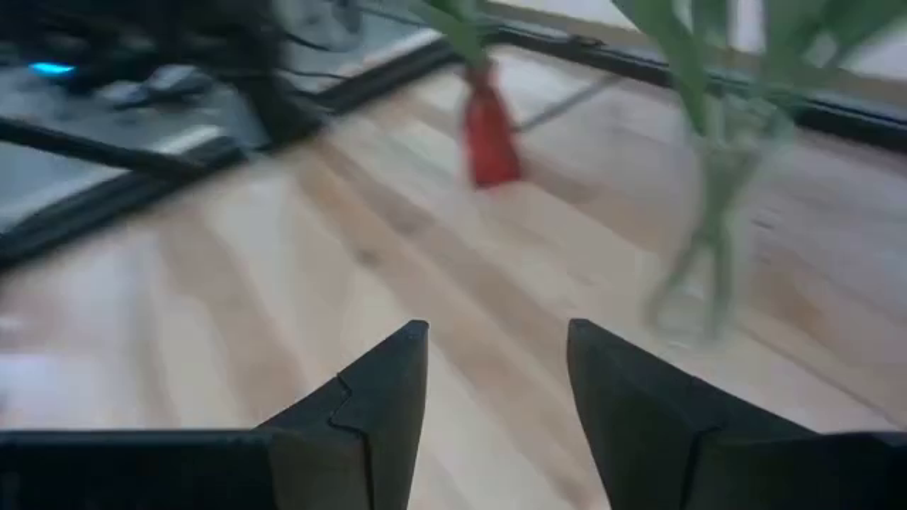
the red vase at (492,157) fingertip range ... 35 cm
